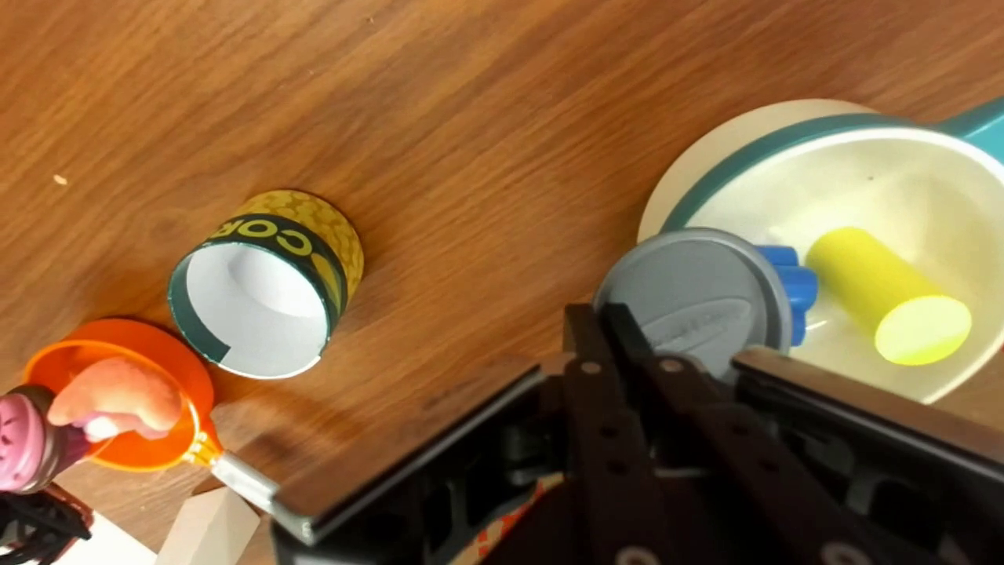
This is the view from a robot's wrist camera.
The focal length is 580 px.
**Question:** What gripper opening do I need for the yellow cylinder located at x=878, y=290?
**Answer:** About 0.031 meters across.

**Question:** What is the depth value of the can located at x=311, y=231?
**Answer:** Looks like 0.238 meters.

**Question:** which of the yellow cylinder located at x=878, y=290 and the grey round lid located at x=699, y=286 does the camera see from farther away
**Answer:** The yellow cylinder is deeper.

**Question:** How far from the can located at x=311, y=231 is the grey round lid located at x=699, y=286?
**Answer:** approx 0.154 meters

